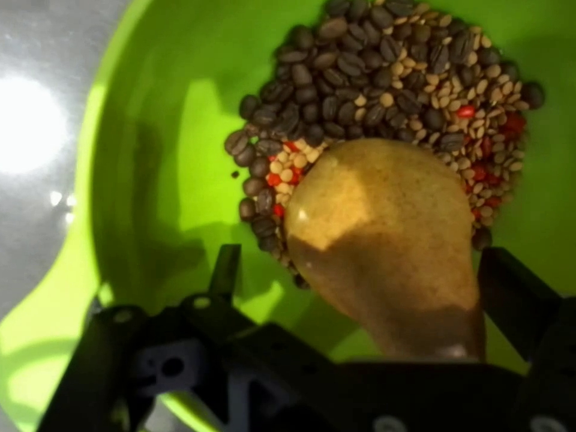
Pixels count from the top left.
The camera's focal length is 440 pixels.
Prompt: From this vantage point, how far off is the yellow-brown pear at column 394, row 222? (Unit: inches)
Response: around 5.7 in

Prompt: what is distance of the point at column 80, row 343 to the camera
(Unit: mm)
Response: around 97 mm

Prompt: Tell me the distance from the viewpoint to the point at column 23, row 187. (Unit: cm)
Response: around 17.7 cm

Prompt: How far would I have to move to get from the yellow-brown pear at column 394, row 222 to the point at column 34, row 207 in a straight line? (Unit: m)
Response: around 0.144 m

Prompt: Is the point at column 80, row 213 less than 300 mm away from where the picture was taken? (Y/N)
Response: Y

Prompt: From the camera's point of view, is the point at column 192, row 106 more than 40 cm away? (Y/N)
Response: N

